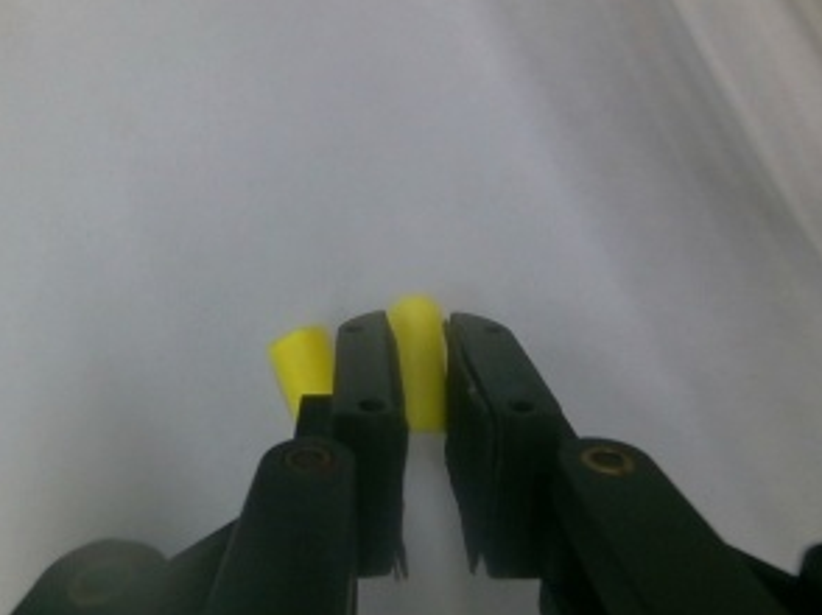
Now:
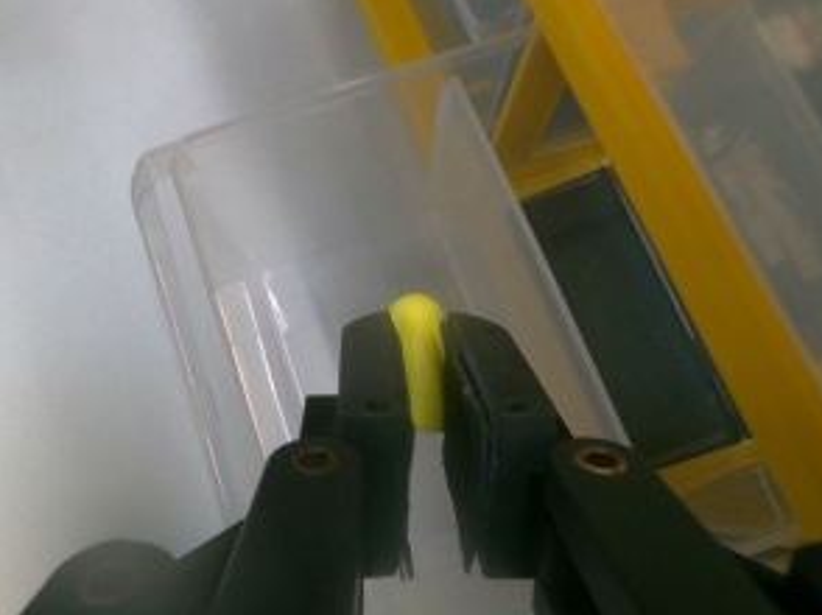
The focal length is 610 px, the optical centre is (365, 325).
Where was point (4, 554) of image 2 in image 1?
[230, 231]
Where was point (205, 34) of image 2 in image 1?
out of view
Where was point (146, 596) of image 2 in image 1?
on the gripper
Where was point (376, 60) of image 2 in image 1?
out of view
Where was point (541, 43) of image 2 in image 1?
out of view
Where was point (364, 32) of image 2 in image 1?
out of view
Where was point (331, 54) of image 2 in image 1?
out of view
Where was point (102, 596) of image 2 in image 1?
on the gripper
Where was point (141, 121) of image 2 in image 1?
out of view
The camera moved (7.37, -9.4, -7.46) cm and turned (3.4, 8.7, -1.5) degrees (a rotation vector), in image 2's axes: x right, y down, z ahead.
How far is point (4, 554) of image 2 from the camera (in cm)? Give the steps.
Match in image 1: (230, 231)
Lens distortion: small
With the camera's turn undone = (230, 231) rotated by (-3.4, -8.7, 1.5) degrees = (132, 259)
Shift in y = 259 - 554 = -295 px
Pixels from centre = 259 - 325 = -66 px
Depth = (focal length * move down - pixels from centre * move ahead) / shift = (610 * (-9.4) - (-66) * (-7.46)) / (-295) = (-5734 - 492.36) / (-295) = -6226.36 / (-295) = 21.1 cm
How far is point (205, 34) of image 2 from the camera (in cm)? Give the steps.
Match in image 1: out of view, so can't triangulate
Estimated depth: about 26.2 cm
